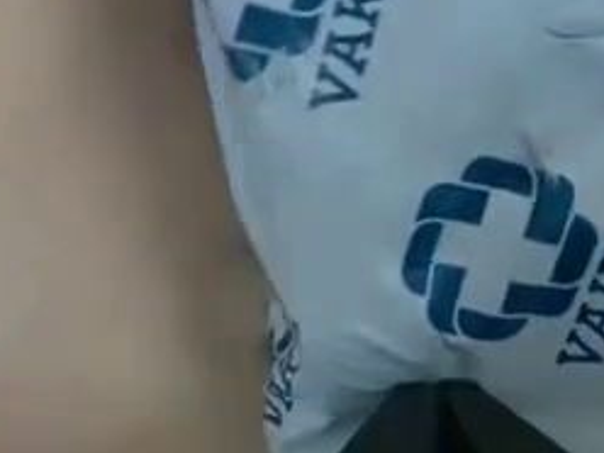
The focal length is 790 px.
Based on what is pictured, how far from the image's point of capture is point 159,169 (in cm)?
11.5

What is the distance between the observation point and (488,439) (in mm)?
83

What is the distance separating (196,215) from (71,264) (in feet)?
0.06

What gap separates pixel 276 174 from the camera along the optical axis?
9.7cm

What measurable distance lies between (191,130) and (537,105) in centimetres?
5.0

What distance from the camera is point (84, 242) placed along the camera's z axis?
0.353 feet

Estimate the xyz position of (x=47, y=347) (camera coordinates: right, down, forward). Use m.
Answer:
(-0.032, 0.016, 0.103)

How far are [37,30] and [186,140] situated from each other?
24mm

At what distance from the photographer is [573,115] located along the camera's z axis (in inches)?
3.97

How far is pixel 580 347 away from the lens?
0.10 meters

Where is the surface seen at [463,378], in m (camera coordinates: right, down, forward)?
(0.021, 0.020, 0.101)

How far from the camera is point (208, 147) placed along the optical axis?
0.12 metres

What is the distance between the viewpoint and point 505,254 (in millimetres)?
100

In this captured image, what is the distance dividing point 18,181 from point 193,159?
25 mm

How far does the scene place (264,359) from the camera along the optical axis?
121mm

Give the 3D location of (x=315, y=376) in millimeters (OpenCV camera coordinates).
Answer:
(2, 19, 102)

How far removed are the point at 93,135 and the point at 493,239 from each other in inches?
2.18
